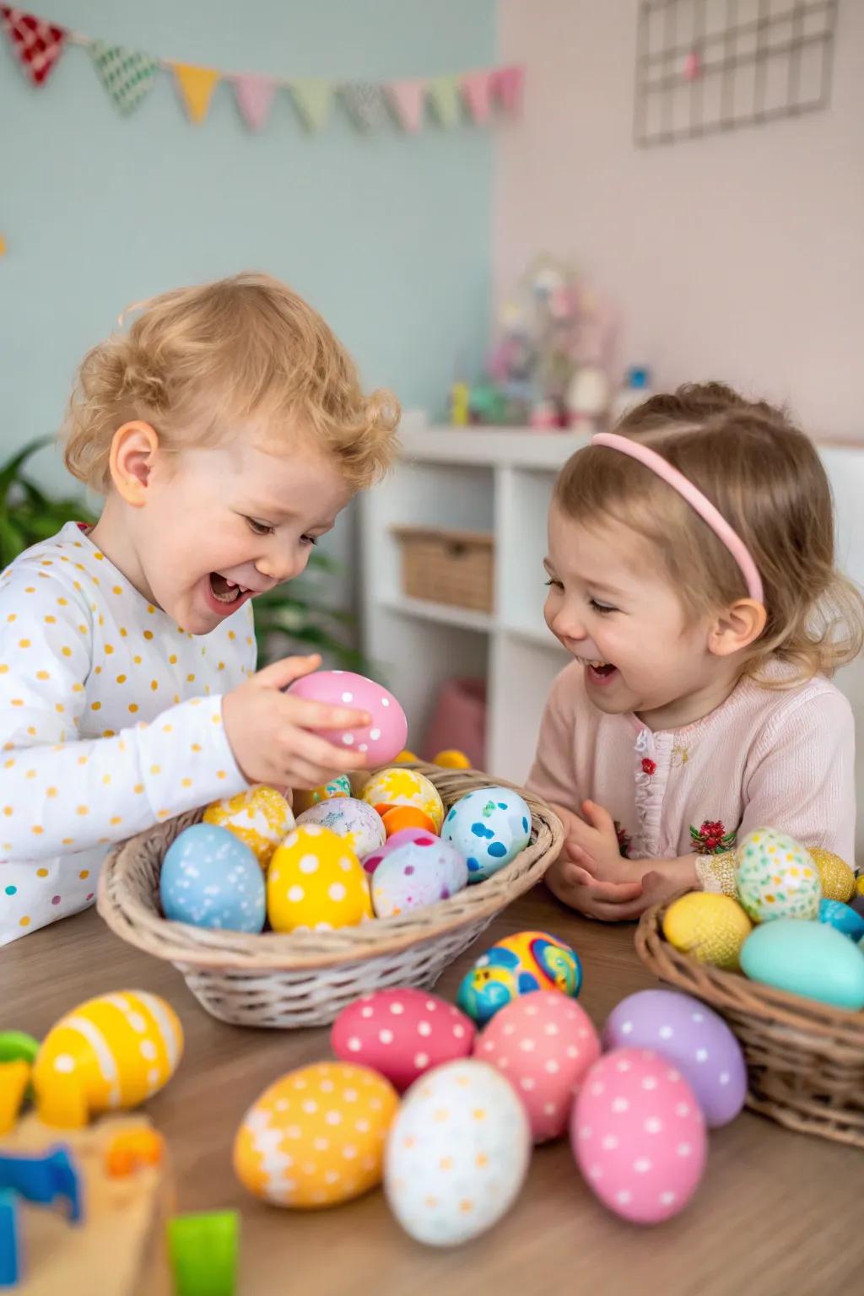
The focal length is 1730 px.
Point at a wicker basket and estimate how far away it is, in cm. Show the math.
Position in the image: (315, 957)
Endpoints: (116, 933), (544, 871)
Apparent span = √((544 - 116)² + (933 - 871)²) = 432 px
Actual span ≈ 20.6 cm
Depth = focal length × actual span / apparent span = 1730 × 20.6 / 432 = 82.5 cm
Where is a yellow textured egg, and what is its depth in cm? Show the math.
Position in the image: (316, 1136)
Endpoints: (244, 1185), (391, 1085)
Apparent span = √((391 - 244)² + (1185 - 1085)²) = 178 px
Actual span ≈ 7.3 cm
Depth = focal length × actual span / apparent span = 1730 × 7.3 / 178 = 70.9 cm
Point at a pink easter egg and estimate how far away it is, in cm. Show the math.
Position in the image: (639, 1136)
Endpoints: (621, 1049), (657, 1223)
Apparent span = √((657 - 621)² + (1223 - 1049)²) = 178 px
Actual span ≈ 7.3 cm
Depth = focal length × actual span / apparent span = 1730 × 7.3 / 178 = 70.9 cm
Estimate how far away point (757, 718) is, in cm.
114.2
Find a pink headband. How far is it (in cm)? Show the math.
Position in the image: (692, 502)
Endpoints: (612, 432), (764, 602)
Apparent span = √((764 - 612)² + (602 - 432)²) = 228 px
Actual span ≈ 14.0 cm
Depth = focal length × actual span / apparent span = 1730 × 14.0 / 228 = 106.2 cm
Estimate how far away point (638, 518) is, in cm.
107.2
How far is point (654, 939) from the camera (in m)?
0.82
